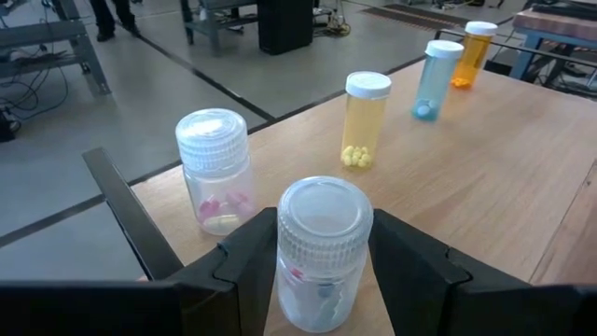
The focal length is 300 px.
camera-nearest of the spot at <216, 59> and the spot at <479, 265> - the spot at <479, 265>
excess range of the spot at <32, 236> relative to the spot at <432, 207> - 114 centimetres
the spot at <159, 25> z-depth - 377 centimetres
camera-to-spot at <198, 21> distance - 333 centimetres
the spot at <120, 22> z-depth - 351 centimetres
